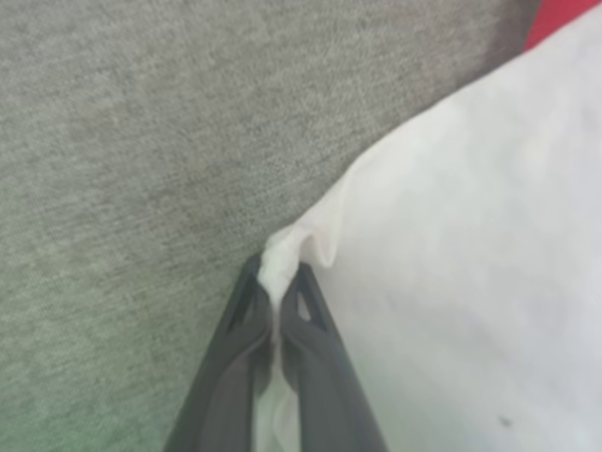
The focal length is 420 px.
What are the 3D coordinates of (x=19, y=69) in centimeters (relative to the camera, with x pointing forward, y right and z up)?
(8.3, -5.7, 3.2)

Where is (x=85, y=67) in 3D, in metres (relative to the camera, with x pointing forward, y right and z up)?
(0.085, -0.044, 0.033)

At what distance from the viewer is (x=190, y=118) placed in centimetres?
8.8

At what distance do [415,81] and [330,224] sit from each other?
0.038 meters

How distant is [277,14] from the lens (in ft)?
0.298

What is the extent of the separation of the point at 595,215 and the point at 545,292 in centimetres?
2.3

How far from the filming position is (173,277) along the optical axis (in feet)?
0.291

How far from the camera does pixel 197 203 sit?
89 mm

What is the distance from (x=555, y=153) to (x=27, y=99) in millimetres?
118

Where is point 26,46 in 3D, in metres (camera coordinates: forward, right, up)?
(0.083, -0.056, 0.037)

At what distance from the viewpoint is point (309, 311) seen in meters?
0.085

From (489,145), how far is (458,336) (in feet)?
0.148

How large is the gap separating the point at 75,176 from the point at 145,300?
0.096 ft

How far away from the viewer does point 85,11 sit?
85mm

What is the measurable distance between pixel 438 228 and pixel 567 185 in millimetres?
35

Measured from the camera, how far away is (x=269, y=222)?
9.1 cm

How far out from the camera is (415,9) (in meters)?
0.096

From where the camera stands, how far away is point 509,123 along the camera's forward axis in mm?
99
